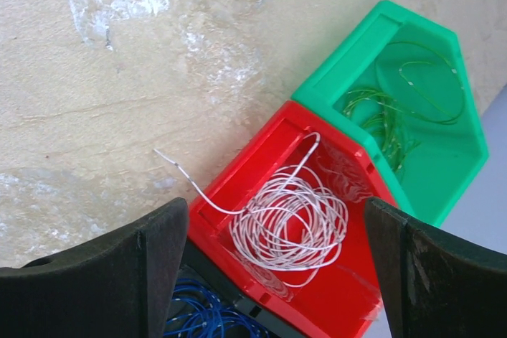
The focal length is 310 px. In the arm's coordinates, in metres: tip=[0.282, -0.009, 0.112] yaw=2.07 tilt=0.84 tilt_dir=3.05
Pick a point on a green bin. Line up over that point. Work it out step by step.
Green bin: at (436, 147)
Spot straight below the gripper: (217, 170)
Gap right in the picture: about 0.233 m
Gap up in the picture: about -0.002 m
Picture right, in the arm's axes = (cos(yaw), sin(yaw)) = (cos(2.07), sin(2.07)) = (-0.479, 0.878)
Picture up, in the arm's axes = (-sin(yaw), cos(yaw)) = (-0.878, -0.479)
Move = gap right * picture right + gap up * picture up = 0.233 * (-0.479, 0.878) + (-0.002) * (-0.878, -0.479) = (-0.110, 0.206) m
Target = tip + move = (0.282, -0.009) + (-0.110, 0.206) = (0.172, 0.197) m
Length of the move = sqrt((-0.110)^2 + 0.206^2) = 0.234 m
Already lined up (within 0.02 m)? 0.234 >= 0.02, so no
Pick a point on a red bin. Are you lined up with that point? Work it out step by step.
Red bin: at (343, 296)
Spot straight below the gripper: (217, 170)
Gap right in the picture: about 0.106 m
Gap up in the picture: about -0.126 m
Picture right, in the arm's axes = (cos(yaw), sin(yaw)) = (cos(2.07), sin(2.07)) = (-0.479, 0.878)
Picture up, in the arm's axes = (-sin(yaw), cos(yaw)) = (-0.878, -0.479)
Move = gap right * picture right + gap up * picture up = 0.106 * (-0.479, 0.878) + (-0.126) * (-0.878, -0.479) = (0.060, 0.153) m
Target = tip + move = (0.282, -0.009) + (0.060, 0.153) = (0.342, 0.144) m
Length of the move = sqrt(0.060^2 + 0.153^2) = 0.164 m
Lined up (within 0.02 m)? 0.164 >= 0.02, so no
